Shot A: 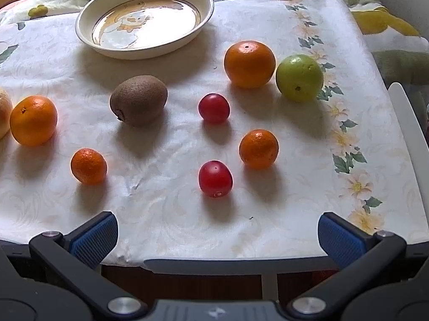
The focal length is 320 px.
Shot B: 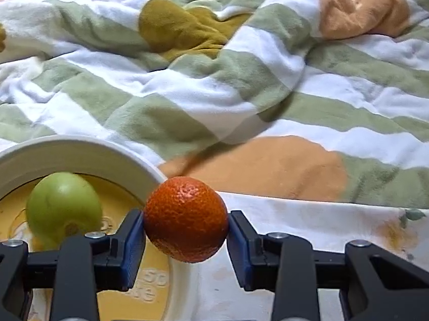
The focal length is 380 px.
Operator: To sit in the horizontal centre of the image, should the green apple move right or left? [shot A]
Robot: Left
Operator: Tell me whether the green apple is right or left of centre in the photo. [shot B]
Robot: Left
